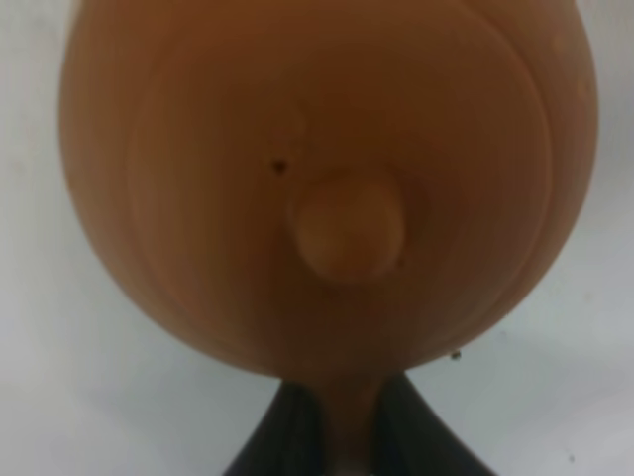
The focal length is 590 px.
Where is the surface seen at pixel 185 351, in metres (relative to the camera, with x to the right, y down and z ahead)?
(-0.036, 0.031, 0.167)

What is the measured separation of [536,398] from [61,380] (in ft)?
0.471

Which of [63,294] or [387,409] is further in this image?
[63,294]

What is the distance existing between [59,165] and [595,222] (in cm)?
13.9

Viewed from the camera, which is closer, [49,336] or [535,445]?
[49,336]

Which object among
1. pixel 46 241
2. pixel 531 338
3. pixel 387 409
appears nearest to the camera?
pixel 387 409

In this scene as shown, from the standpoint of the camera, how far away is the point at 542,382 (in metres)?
0.190

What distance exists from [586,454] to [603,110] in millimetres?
120

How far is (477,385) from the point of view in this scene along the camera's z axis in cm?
18.6

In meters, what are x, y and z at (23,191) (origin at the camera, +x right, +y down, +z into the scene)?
(-0.068, -0.012, 0.141)

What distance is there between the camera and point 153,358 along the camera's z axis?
167 millimetres

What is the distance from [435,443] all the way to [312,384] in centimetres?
2.7

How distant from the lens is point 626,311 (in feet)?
0.595

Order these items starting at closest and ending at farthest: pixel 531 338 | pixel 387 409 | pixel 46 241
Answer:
pixel 387 409 < pixel 46 241 < pixel 531 338

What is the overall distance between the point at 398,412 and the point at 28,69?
104 mm

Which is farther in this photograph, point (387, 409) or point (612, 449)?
point (612, 449)

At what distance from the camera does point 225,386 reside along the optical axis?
6.87 inches

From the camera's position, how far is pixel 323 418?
10.3cm

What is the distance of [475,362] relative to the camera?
18.1 centimetres

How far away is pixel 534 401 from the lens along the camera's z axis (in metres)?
0.193

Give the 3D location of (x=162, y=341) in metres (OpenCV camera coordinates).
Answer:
(-0.042, 0.027, 0.165)

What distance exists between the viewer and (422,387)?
7.16 inches
